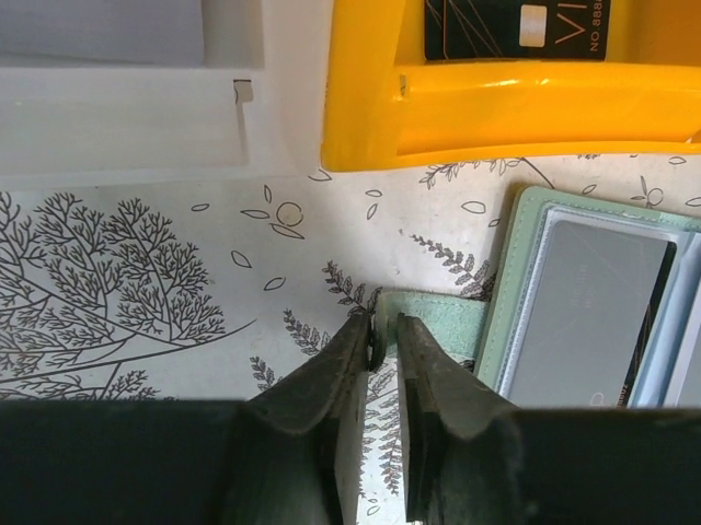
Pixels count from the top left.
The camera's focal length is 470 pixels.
**Give me the range from the camera to the point at <563, 362>. I need it in centimeters. Roughly is fine. Spell it out.**
seventeen centimetres

**From where this photo was taken, how far away is the point at <606, 395>? I need it in centimeters. Roughly is fine. Spell it out.**
seventeen centimetres

**If I drew a straight line from the point at <303, 203> to the point at <606, 395>, how long would it be? I need it in centimeters. Roughly is fine. Spell it out.**
fourteen centimetres

**Let me know the depth of the point at <303, 203>. I need it in centimeters. Roughly is fine. Spell it out.**
fourteen centimetres

**depth check: the point at <99, 246> beyond the point at <551, 79>?**
yes

**Distance of the point at <599, 164> from the lens? I need it in centimeters. Roughly is fine. Spell it out.**
fifteen centimetres

**I need to know: is the point at <246, 149> over 20 centimetres from the camera?**
no

